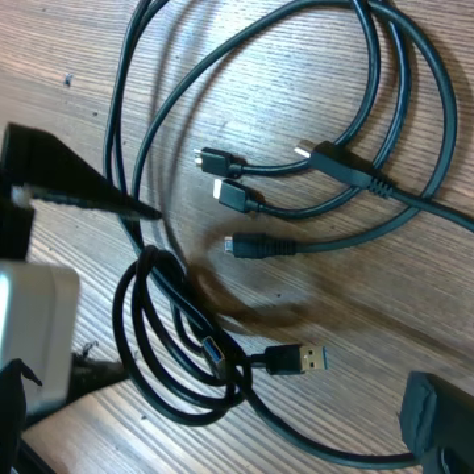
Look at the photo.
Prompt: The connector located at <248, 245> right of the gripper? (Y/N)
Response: Y.

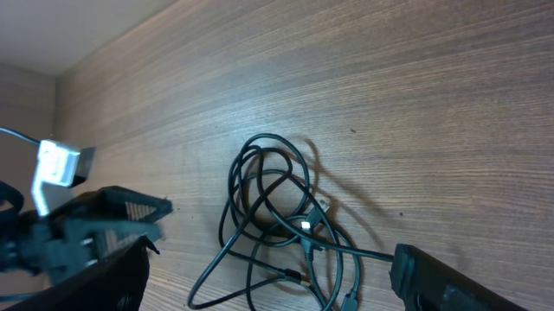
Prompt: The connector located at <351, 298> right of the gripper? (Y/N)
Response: Y.

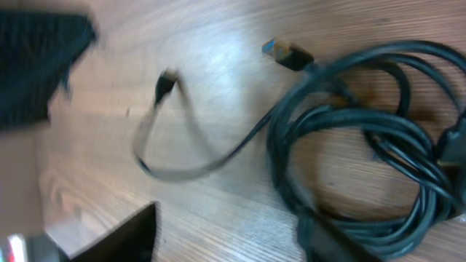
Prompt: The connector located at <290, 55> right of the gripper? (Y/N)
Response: Y.

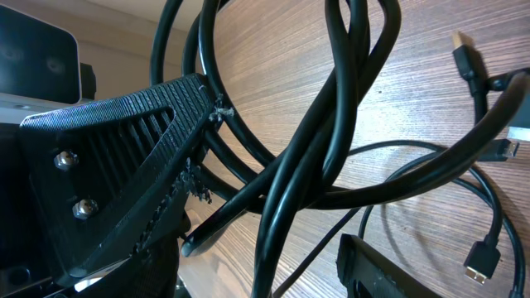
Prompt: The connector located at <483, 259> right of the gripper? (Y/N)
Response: Y.

